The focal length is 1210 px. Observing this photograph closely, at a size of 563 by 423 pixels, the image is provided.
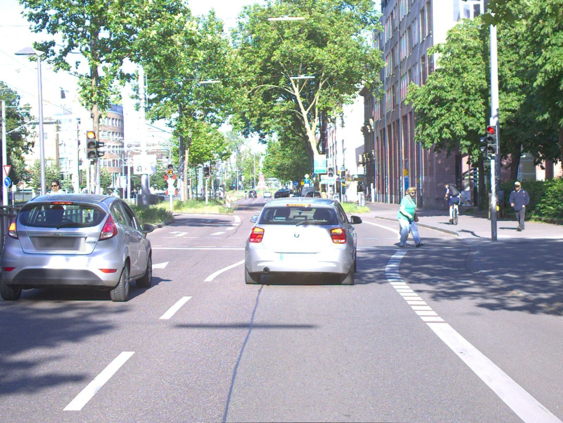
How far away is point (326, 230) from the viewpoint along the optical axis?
61.7 ft

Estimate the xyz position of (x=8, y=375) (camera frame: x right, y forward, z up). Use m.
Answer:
(-2.26, 10.01, -1.34)

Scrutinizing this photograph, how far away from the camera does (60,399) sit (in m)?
8.86

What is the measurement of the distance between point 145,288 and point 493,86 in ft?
125

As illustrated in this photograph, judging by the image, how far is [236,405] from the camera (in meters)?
8.63

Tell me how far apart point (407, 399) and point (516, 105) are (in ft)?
156

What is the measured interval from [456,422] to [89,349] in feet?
15.8

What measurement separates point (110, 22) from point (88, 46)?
1.96 m

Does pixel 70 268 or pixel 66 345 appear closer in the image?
pixel 66 345

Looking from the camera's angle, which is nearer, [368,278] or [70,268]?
[70,268]

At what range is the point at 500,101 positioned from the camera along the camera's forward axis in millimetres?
55803

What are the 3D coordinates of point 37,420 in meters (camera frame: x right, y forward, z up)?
(-1.63, 8.08, -1.38)

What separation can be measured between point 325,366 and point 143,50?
29.1 meters

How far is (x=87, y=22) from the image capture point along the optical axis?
38.7 meters

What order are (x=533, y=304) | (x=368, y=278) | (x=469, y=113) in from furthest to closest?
(x=469, y=113)
(x=368, y=278)
(x=533, y=304)

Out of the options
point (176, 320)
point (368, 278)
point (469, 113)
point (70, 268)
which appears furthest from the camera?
point (469, 113)

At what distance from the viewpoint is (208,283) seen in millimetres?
19643

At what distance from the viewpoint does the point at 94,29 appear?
3810cm

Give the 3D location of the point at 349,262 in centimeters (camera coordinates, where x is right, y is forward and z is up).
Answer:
(107, 1881, -79)

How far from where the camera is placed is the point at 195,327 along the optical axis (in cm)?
1353

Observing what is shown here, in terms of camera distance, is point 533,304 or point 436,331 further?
point 533,304

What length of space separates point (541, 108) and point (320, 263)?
106ft

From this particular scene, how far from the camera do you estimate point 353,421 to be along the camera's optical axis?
319 inches
